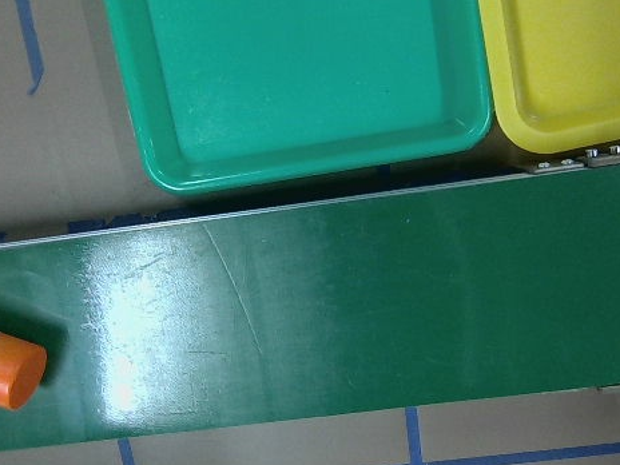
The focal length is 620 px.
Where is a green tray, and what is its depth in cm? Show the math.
Position in the image: (289, 66)
Edges: (123, 78), (480, 26)
Size in pixels = sqrt((480 - 123)^2 + (78 - 26)^2) = 361 px
Physical size: about 24.8 cm
Distance = focal length * physical size / size in pixels = 620 * 24.8 / 361 = 42.6 cm
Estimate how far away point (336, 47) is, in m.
0.443
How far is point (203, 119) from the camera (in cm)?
45.8
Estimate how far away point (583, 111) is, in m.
0.446
